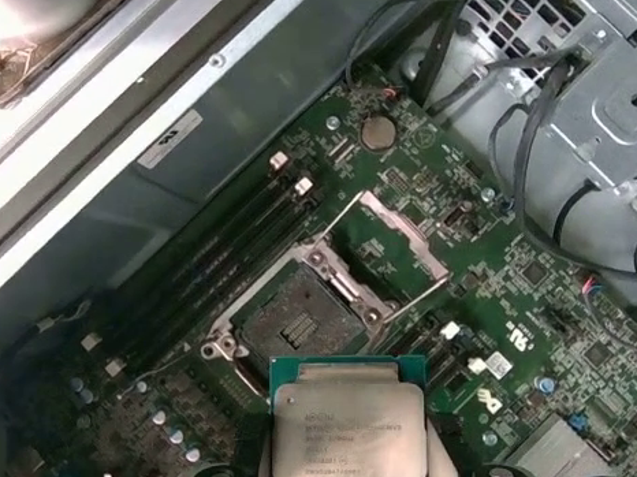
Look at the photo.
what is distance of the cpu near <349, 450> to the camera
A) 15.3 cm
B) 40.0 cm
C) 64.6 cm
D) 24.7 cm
A) 15.3 cm
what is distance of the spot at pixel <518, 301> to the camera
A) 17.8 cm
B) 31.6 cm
B) 31.6 cm
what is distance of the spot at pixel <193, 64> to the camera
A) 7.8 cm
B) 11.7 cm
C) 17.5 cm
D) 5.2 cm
C) 17.5 cm
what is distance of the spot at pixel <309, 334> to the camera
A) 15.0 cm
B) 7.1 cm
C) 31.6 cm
C) 31.6 cm
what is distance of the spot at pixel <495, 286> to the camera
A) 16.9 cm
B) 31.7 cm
B) 31.7 cm
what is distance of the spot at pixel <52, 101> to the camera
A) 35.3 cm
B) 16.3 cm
A) 35.3 cm
